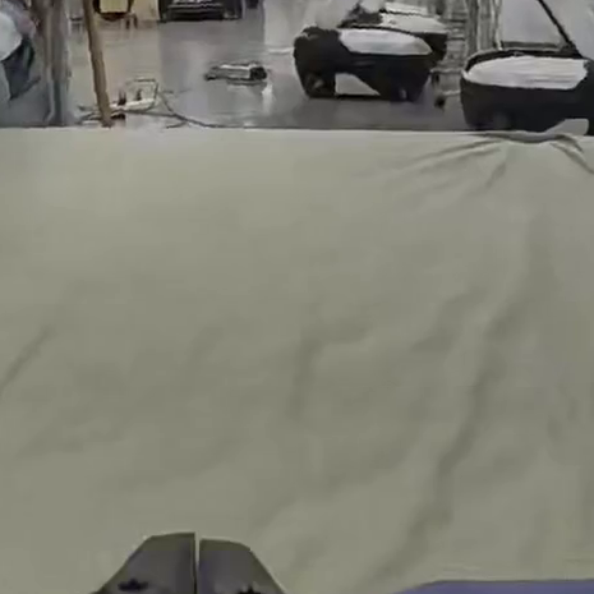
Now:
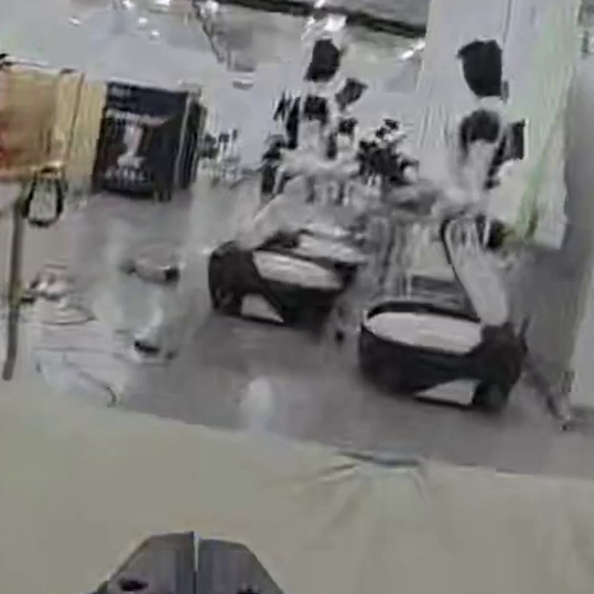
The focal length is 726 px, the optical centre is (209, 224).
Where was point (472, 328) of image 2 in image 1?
[575, 65]
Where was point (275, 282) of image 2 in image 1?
[365, 55]
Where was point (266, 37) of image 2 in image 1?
out of view
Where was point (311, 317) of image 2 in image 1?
[407, 90]
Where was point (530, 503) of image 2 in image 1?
out of view
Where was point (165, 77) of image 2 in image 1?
out of view
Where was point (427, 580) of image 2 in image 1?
out of view
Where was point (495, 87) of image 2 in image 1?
out of view
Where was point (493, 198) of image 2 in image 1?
out of view
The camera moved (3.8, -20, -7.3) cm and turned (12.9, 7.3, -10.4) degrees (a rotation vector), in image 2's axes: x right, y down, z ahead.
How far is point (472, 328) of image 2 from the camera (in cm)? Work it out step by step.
Match in image 1: (575, 65)
Lens distortion: too large to triangulate
Estimated depth ≈ 285.3 cm
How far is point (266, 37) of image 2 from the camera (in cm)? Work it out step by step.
Match in image 1: out of view, so can't triangulate
Estimated depth ≈ 776.6 cm
